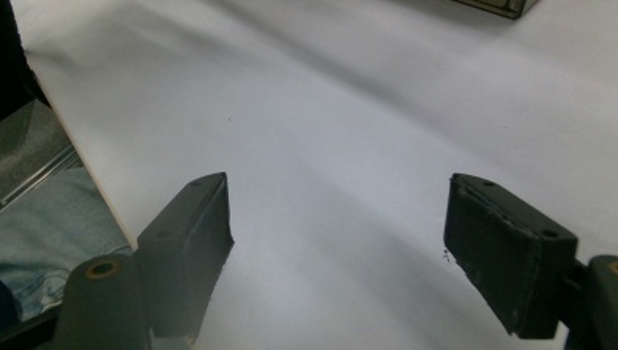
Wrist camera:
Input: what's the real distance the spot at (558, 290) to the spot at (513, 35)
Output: Taking depth into account, the spot at (558, 290) and the spot at (513, 35) are 6.3 in apart.
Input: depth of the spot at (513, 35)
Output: Seen from the camera, the spot at (513, 35) lies at a depth of 7.0 in.
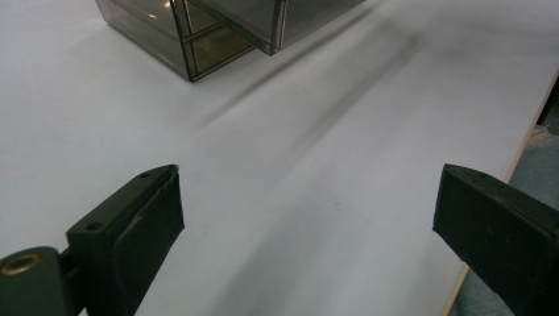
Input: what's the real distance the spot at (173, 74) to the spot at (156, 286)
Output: Taking depth into account, the spot at (173, 74) and the spot at (156, 286) are 6.5 in apart.
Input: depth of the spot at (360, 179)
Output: Seen from the camera, the spot at (360, 179) lies at a depth of 7.2 in.
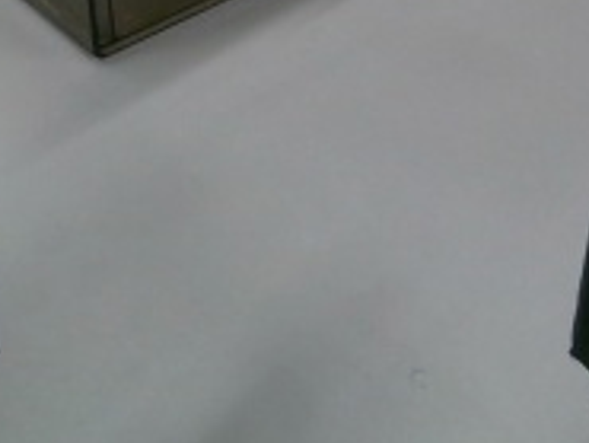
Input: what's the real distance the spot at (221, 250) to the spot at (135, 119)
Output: Taking depth into account, the spot at (221, 250) and the spot at (135, 119) are 2.3 in apart.
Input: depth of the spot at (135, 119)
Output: Seen from the camera, the spot at (135, 119) lies at a depth of 8.7 in.
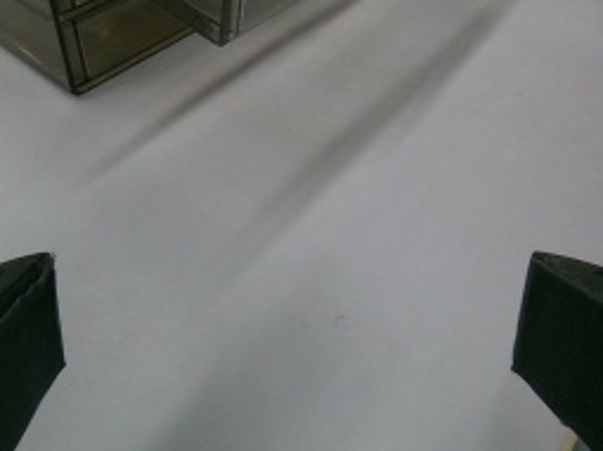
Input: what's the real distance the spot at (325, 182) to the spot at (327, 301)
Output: Taking depth into account, the spot at (325, 182) and the spot at (327, 301) are 2.1 in apart.
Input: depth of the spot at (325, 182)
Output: Seen from the camera, the spot at (325, 182) lies at a depth of 8.2 in.
